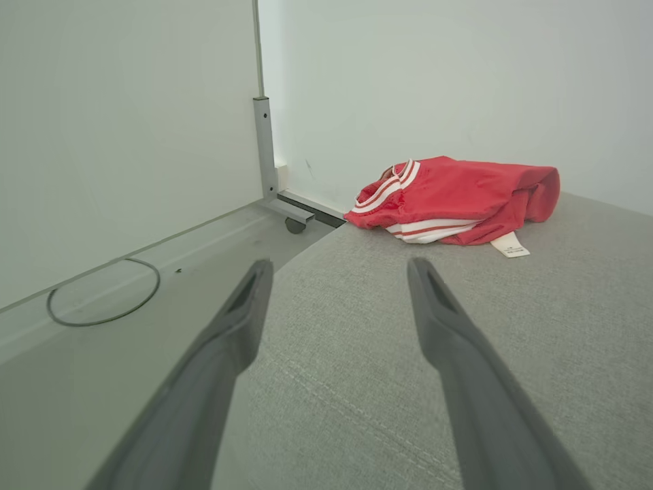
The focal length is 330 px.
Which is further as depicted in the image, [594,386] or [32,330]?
[32,330]

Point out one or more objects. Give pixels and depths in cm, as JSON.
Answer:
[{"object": "garment", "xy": [458, 200], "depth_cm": 36.1}]

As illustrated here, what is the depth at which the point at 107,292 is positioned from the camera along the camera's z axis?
34.47 inches

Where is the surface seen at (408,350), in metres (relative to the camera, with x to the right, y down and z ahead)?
(0.065, 0.083, 0.253)

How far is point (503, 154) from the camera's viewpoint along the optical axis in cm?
69.0

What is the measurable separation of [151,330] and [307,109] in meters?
0.714

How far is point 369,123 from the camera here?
857 mm

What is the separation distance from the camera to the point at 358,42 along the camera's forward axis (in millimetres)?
801

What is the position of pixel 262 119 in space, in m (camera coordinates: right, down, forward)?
(-0.181, -0.361, 0.967)

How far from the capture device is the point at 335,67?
0.861 meters

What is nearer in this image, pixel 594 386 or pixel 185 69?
pixel 594 386

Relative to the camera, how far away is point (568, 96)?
23.19 inches

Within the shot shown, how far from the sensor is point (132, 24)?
669mm

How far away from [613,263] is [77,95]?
0.882 m

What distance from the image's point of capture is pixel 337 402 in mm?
229

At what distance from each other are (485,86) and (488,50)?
0.213ft

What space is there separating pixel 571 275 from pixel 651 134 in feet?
1.496

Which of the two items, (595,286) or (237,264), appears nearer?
(595,286)
